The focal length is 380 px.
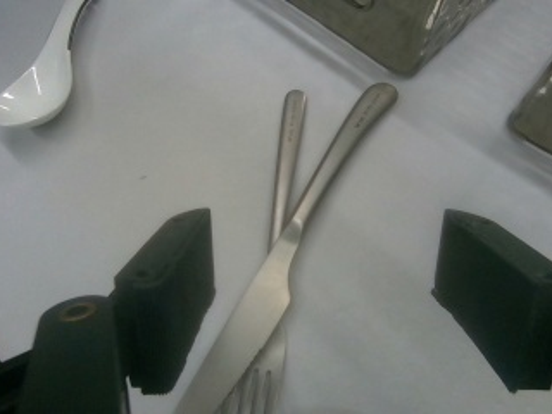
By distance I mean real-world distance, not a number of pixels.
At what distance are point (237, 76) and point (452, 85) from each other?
0.133m

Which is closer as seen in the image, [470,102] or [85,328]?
[85,328]

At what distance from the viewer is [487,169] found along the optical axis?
0.659ft

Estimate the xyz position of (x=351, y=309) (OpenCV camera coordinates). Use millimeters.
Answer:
(36, 49, 179)

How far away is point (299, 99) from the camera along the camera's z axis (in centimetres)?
22.6

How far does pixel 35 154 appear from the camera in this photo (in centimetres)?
22.8

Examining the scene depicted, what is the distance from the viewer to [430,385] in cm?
16.4

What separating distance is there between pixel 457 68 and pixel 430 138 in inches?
2.21

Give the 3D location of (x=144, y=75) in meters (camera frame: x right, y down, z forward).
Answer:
(-0.085, -0.085, 0.245)

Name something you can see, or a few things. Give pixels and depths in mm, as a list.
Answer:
- steel knife [297, 233]: 188 mm
- fork [283, 156]: 211 mm

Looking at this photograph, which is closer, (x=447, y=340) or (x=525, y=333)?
(x=525, y=333)

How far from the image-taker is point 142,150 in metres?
0.223

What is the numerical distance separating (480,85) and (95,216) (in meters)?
0.237

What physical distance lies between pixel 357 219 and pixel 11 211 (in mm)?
192

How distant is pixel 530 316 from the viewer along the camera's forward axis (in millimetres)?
67

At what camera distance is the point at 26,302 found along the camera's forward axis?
194mm

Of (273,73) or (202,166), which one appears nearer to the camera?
(202,166)

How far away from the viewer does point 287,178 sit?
20.5cm
